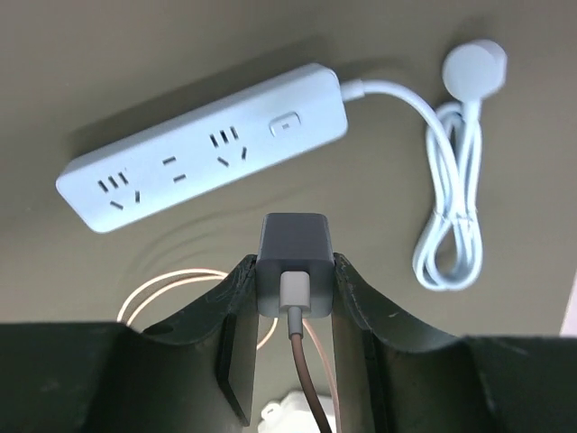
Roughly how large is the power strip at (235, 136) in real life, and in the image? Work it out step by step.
Real span ≈ 17.4 cm
Opposite edges: (68, 204), (341, 94)
Apparent span = sqrt((341 - 68)^2 + (204 - 94)^2) = 294 px
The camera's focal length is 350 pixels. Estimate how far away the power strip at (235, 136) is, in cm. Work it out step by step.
Depth = focal length * real span / apparent span = 350 * 17.4 / 294 = 20.7 cm
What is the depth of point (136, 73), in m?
0.202
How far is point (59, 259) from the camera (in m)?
0.252
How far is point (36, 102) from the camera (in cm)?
19.8
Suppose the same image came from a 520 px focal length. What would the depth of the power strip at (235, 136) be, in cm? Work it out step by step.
Depth = focal length * real span / apparent span = 520 * 17.4 / 294 = 30.8 cm
